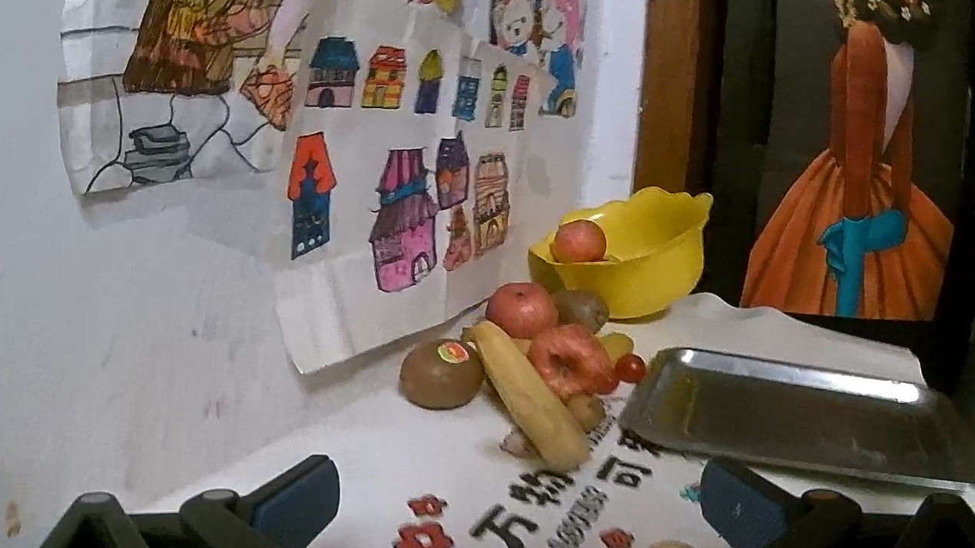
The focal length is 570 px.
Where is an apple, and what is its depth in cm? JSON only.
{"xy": [572, 361], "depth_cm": 42.6}
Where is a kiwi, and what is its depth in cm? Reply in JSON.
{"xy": [440, 374], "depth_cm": 40.6}
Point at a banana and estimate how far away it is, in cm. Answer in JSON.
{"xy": [538, 412], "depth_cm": 36.6}
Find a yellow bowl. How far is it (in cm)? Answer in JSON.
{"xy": [656, 254], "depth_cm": 58.0}
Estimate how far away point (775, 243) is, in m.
1.025
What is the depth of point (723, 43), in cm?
88.8
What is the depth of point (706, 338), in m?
0.635
